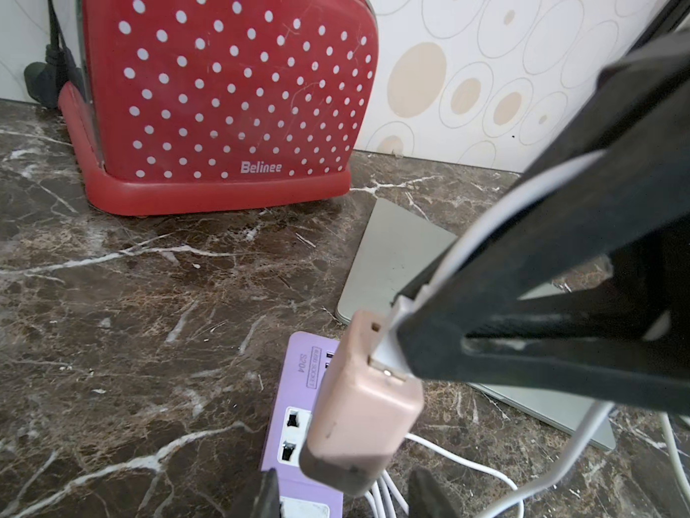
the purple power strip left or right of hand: left
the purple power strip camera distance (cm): 25
